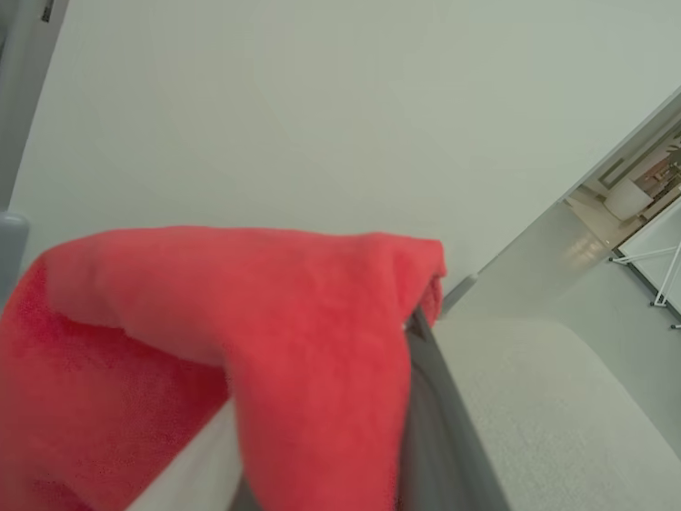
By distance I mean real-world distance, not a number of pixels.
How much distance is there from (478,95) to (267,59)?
0.29m

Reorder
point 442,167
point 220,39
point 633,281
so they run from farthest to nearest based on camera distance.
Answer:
point 633,281 > point 442,167 > point 220,39

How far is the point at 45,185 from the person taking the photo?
480 mm

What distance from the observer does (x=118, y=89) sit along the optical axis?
0.44 meters

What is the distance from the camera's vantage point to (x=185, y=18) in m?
0.42

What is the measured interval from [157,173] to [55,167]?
101 millimetres

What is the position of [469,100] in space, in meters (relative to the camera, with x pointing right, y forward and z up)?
(0.177, 0.608, 0.213)

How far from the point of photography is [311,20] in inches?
18.22

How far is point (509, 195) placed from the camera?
77.2 cm

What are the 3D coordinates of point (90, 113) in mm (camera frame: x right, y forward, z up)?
(-247, 447, 141)

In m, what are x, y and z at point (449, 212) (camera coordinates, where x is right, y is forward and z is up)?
(0.189, 0.765, 0.075)

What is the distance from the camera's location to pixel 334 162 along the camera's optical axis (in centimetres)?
60.9

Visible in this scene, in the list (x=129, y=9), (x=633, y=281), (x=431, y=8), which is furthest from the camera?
(x=633, y=281)

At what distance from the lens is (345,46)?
19.54 inches

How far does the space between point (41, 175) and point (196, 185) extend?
0.528ft

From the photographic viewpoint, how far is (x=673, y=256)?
2906 mm

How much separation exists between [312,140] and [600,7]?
1.351 feet

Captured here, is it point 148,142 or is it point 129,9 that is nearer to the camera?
point 129,9

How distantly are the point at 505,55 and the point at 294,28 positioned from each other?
285 millimetres

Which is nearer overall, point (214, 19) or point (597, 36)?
point (214, 19)

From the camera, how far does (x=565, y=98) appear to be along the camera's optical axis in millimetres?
647

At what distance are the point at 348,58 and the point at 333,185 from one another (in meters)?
0.18
